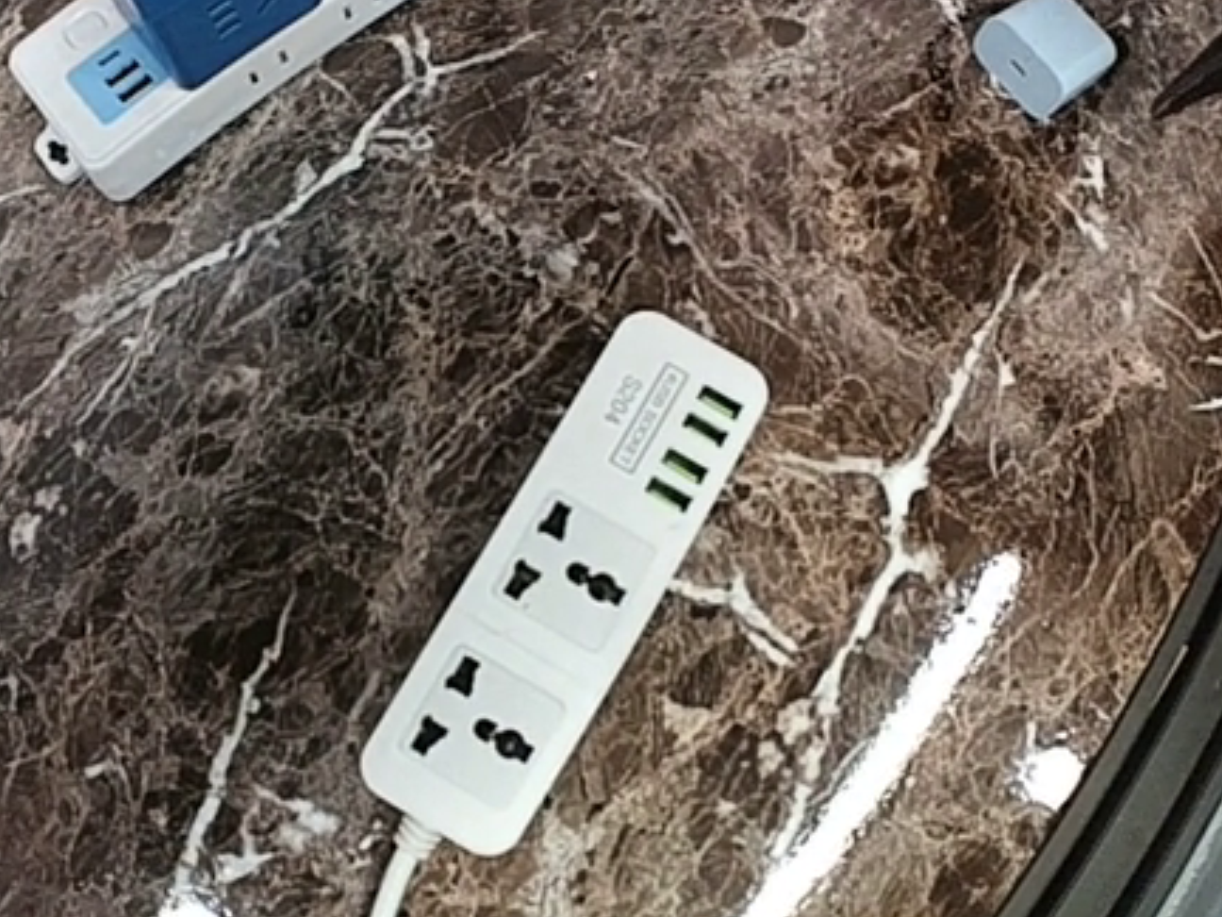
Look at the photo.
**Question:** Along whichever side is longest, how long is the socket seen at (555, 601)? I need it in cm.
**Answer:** Around 16 cm, longest side.

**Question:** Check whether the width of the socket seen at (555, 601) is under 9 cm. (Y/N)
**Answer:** Y

